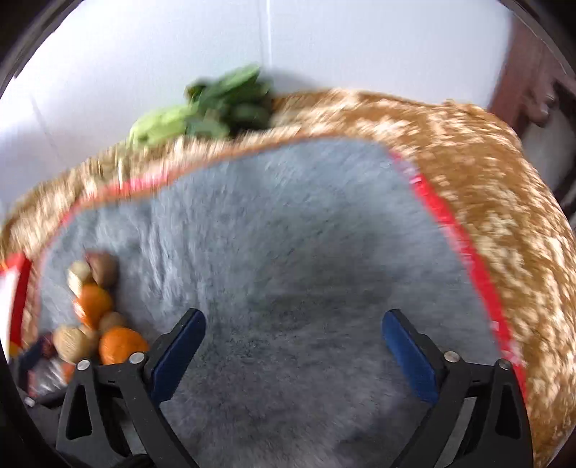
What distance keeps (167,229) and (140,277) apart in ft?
0.129

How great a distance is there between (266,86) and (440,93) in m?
0.269

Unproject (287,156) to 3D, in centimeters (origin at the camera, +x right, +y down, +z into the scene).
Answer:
(-0.5, -6.8, 15.7)

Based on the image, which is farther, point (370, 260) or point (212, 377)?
point (370, 260)

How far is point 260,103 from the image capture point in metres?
0.194

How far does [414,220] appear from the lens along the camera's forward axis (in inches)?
5.13

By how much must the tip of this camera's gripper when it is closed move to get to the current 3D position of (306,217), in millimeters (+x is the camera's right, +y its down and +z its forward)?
(6, -54, 8)

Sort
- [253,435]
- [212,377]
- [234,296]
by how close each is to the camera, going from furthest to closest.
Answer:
[234,296], [212,377], [253,435]

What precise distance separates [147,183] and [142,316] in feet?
0.405

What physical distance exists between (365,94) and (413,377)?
304 millimetres

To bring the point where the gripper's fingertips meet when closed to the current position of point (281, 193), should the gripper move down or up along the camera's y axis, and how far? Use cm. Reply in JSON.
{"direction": "up", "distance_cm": 7.3}

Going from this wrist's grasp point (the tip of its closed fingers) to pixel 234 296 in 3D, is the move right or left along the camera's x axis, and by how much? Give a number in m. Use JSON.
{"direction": "left", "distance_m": 0.035}

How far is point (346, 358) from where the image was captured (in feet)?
0.333

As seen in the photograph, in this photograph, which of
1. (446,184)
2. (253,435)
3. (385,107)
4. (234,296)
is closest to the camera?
(253,435)

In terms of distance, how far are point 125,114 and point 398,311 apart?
36.9 centimetres

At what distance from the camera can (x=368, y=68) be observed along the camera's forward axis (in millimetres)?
205

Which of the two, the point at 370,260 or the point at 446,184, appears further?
the point at 446,184

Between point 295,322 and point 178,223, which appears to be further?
point 178,223

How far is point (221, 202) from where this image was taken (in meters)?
0.141

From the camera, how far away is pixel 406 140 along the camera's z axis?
188mm

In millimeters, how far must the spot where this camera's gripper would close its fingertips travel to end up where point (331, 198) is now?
73

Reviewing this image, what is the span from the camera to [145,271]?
12.7 cm

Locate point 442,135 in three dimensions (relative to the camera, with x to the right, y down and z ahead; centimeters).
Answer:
(17.2, -12.8, 18.9)

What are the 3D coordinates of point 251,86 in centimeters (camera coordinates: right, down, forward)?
(-4.1, -15.4, 16.9)

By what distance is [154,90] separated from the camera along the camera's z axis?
0.612 ft

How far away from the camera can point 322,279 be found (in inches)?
4.77

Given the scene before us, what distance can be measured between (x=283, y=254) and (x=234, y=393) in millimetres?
82
